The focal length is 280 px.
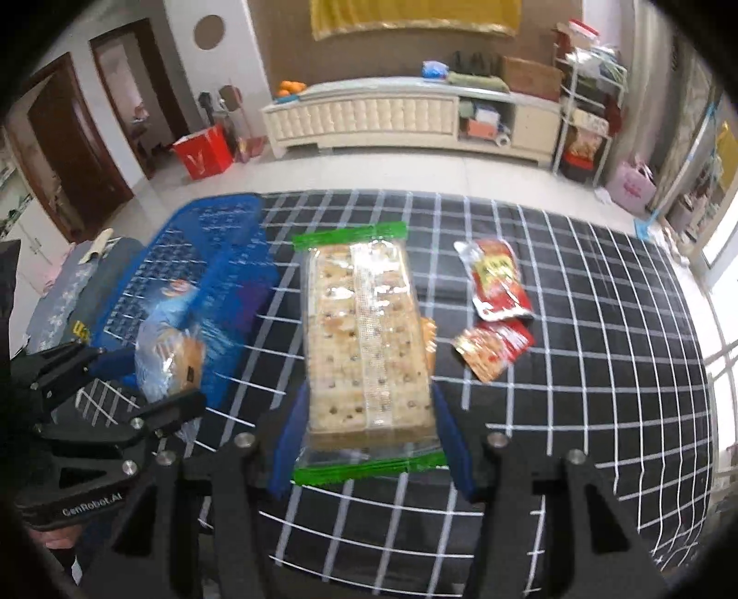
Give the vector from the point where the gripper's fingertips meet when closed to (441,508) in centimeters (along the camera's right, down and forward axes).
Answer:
(6.8, 15.2, 9.0)

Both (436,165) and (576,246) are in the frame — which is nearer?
(576,246)

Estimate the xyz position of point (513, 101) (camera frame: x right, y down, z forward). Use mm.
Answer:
(735, -1085, 1004)

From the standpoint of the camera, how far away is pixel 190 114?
2220 mm

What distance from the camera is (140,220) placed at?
5.240 ft

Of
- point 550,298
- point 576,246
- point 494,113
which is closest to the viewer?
point 550,298

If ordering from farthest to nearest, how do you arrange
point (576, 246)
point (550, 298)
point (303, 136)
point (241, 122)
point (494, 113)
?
point (241, 122) → point (303, 136) → point (494, 113) → point (576, 246) → point (550, 298)

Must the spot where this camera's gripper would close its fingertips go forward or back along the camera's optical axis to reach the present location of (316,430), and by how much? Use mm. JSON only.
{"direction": "back", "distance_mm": 20}

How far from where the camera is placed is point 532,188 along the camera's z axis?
117.3 cm

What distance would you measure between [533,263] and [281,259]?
38.7cm

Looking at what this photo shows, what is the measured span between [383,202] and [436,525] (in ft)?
1.572

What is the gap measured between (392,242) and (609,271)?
16.98 inches

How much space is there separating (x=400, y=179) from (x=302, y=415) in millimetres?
1389

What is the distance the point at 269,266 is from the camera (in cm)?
37.7

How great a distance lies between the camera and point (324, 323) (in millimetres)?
130

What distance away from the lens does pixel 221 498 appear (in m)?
0.050

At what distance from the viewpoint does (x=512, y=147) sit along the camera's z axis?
1.249 metres

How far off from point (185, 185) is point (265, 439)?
7.968 feet

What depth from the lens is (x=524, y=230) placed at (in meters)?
0.404

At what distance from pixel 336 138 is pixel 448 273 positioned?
58.30 inches

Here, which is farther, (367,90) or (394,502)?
(367,90)

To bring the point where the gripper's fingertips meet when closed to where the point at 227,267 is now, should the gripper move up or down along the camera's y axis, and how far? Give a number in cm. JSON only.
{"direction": "up", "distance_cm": 8.5}

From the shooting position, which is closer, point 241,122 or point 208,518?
point 208,518

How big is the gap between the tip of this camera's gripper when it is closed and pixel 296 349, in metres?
0.224

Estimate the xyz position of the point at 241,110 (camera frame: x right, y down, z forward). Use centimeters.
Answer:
(-96.0, -150.8, 154.1)

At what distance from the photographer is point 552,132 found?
1.072 metres

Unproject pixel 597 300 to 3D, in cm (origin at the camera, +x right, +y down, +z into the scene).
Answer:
(33.4, -1.8, 31.7)
